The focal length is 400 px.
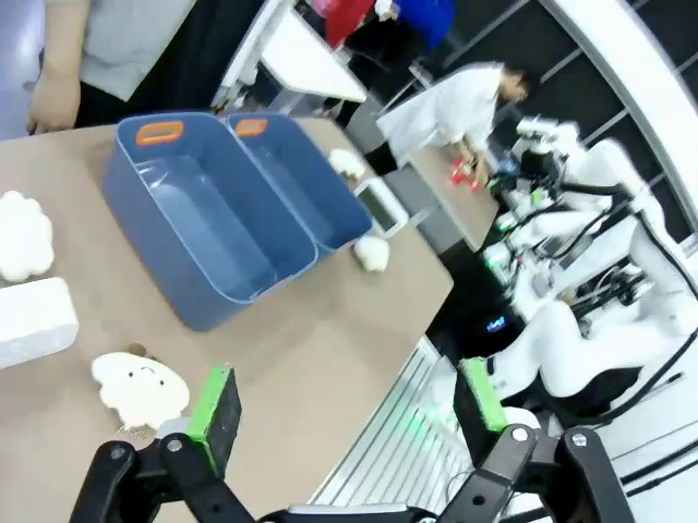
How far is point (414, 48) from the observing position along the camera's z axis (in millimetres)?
2862

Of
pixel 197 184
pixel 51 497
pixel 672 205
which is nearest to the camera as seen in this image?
pixel 51 497

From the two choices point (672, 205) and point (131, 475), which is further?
point (672, 205)

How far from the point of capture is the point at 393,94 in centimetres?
439.5

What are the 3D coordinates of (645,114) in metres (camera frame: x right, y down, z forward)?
(2.971, -1.529, 2.945)

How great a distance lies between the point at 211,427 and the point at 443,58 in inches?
179.18

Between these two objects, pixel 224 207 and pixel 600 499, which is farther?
pixel 224 207

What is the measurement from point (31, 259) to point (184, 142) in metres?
0.315

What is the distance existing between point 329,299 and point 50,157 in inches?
19.20

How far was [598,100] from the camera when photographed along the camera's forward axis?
325.4 cm

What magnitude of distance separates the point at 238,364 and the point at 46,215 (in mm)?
303

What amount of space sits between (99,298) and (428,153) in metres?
2.072

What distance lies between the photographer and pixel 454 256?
216.3cm

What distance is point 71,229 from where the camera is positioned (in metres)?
0.385

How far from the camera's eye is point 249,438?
1.379 ft

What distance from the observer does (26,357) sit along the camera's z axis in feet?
0.898

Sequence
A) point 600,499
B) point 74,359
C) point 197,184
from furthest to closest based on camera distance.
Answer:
1. point 197,184
2. point 74,359
3. point 600,499

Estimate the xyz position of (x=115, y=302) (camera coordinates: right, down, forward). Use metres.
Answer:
(-0.262, 0.039, 0.388)

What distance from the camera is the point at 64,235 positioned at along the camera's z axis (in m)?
0.374

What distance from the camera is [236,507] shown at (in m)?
0.080

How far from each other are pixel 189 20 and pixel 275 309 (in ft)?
1.543

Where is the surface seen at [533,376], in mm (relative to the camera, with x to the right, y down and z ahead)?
(439, 259, 844)
